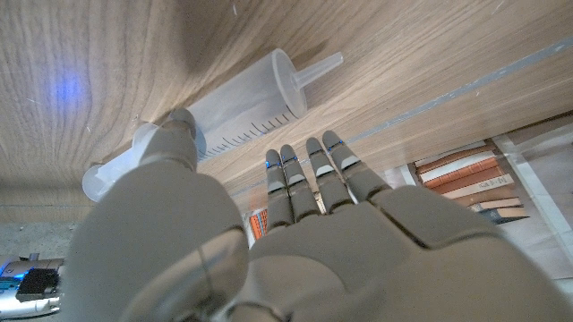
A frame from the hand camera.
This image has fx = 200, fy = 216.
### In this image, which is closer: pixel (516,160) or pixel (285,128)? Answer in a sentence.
It looks like pixel (285,128) is nearer.

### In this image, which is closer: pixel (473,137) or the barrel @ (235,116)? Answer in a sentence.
It looks like the barrel @ (235,116) is nearer.

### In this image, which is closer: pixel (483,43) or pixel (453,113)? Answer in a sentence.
It looks like pixel (483,43) is nearer.

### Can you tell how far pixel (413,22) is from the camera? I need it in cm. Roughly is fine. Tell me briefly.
Roughly 14 cm.

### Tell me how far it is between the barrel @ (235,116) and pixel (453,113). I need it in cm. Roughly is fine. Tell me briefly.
Just about 31 cm.

